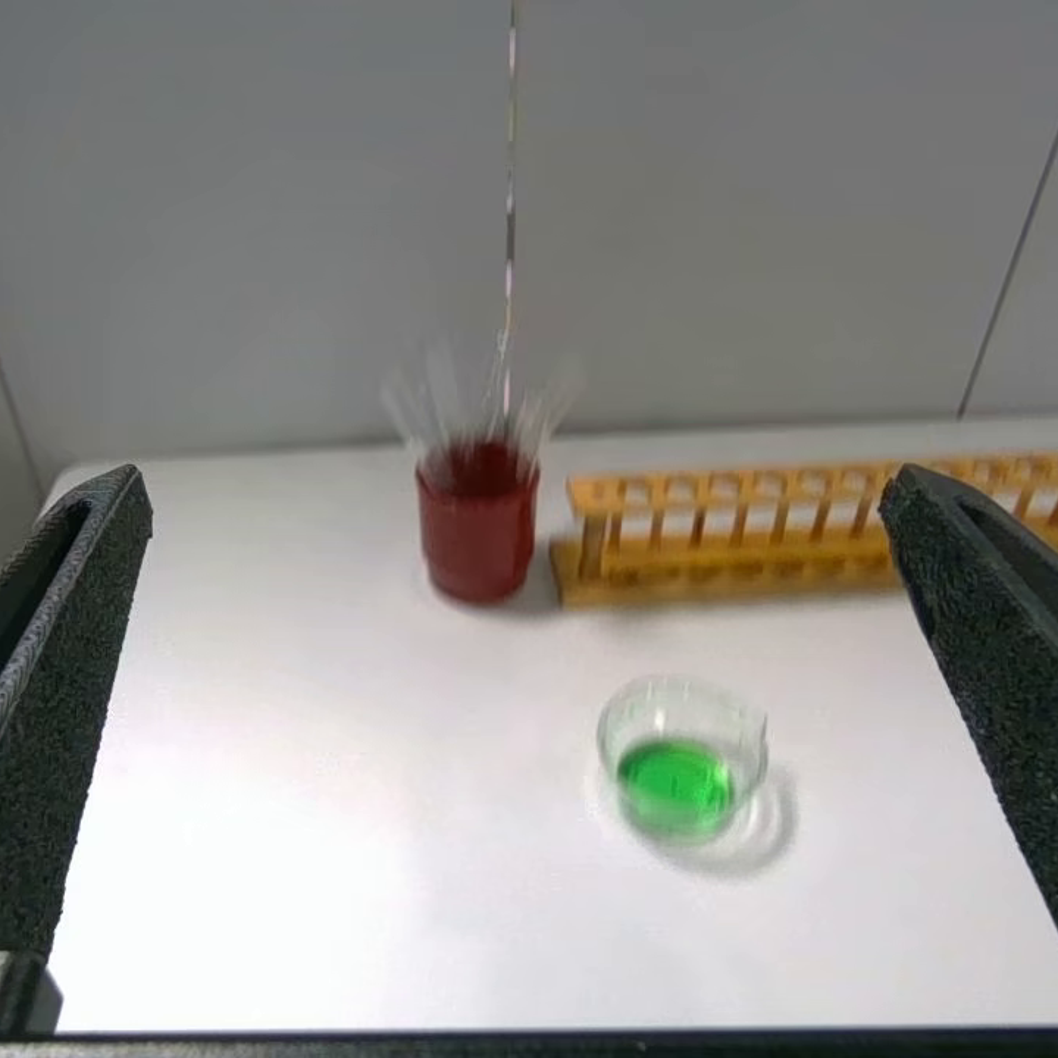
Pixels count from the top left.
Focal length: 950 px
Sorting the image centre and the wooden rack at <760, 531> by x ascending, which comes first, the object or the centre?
The centre.
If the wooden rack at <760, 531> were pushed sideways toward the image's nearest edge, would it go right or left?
Right.
